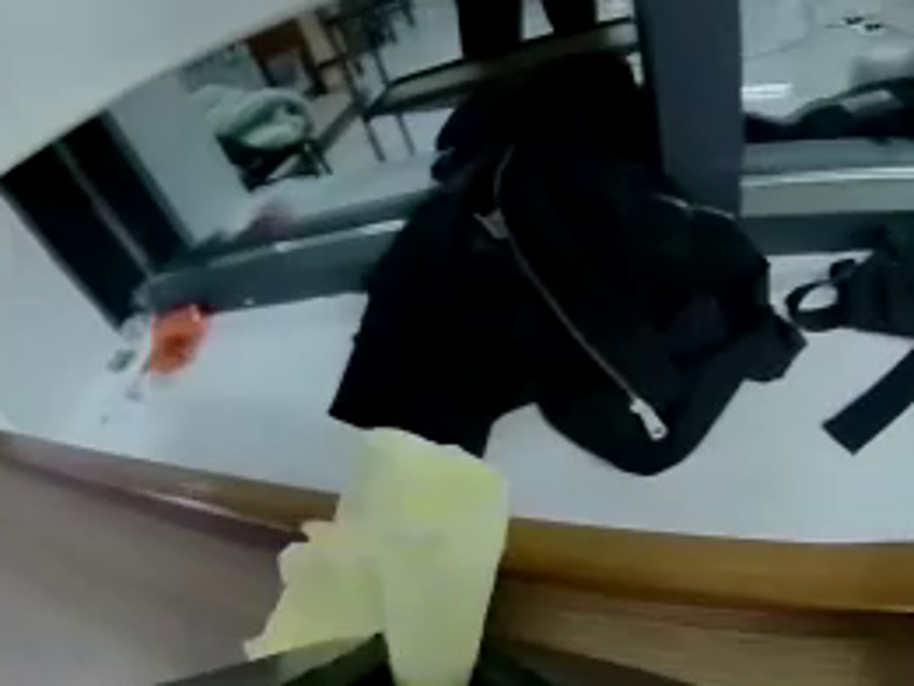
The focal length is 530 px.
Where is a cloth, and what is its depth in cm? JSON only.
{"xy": [555, 278], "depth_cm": 44.8}
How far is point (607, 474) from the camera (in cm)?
41.8
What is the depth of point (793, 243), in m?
0.485
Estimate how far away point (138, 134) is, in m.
0.863
